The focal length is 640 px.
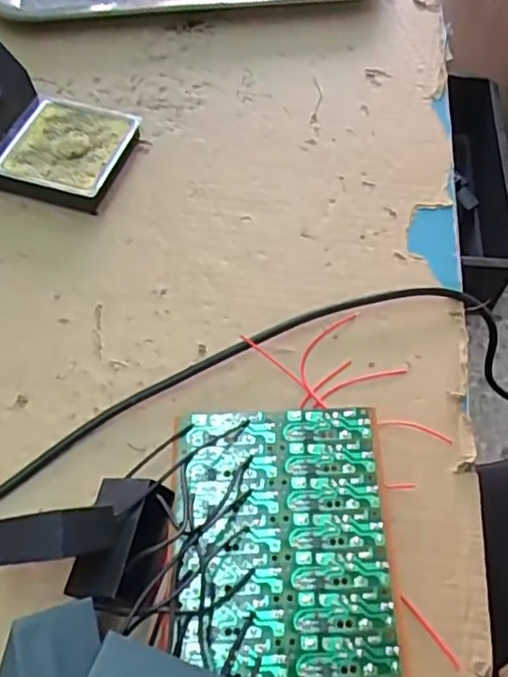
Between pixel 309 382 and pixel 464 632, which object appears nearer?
pixel 464 632

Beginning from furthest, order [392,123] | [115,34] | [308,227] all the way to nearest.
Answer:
[115,34], [392,123], [308,227]

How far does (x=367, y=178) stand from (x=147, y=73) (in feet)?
0.579

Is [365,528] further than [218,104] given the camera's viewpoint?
No

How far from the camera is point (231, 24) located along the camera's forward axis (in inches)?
18.44

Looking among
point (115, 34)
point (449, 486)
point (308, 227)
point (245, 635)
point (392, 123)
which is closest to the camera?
point (245, 635)

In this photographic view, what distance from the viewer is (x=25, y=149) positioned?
394mm

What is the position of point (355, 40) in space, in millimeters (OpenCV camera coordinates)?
(74, -217, 455)

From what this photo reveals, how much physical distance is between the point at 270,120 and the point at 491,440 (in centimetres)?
83.1

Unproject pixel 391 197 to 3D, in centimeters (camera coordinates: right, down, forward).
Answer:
(8.4, -8.6, 38.6)

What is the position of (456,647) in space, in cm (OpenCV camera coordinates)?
(8.4, 12.8, 26.8)

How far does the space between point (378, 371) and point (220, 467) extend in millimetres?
96

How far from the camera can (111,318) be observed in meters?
0.351

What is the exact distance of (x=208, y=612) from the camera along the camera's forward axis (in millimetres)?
268

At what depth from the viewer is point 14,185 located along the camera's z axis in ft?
1.272

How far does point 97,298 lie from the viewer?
1.173 feet

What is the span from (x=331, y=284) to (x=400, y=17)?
25.4 centimetres

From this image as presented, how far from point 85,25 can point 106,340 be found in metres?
0.263

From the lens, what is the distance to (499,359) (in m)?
1.157

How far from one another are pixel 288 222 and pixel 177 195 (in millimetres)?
71

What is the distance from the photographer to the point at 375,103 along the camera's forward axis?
42.5cm

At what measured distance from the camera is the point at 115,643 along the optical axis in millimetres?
230

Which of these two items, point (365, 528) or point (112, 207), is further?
point (112, 207)
